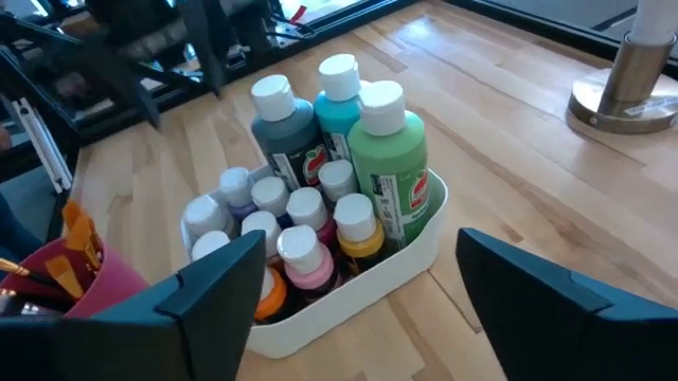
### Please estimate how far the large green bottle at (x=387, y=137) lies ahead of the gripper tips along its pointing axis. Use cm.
11.2 centimeters

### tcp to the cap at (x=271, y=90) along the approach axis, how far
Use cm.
15.0 centimeters

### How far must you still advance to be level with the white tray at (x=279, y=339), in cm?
10.1 centimeters

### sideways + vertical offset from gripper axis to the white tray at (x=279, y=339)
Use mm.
left: 53 millimeters, down: 137 millimeters

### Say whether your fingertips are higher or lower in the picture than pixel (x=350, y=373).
higher

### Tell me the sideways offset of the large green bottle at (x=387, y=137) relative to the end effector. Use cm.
right: 1.9 centimeters

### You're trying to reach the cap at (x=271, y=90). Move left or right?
left

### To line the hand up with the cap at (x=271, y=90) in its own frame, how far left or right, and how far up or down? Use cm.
left: 5.6 centimeters, up: 3.5 centimeters

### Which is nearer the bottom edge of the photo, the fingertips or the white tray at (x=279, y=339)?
the white tray at (x=279, y=339)

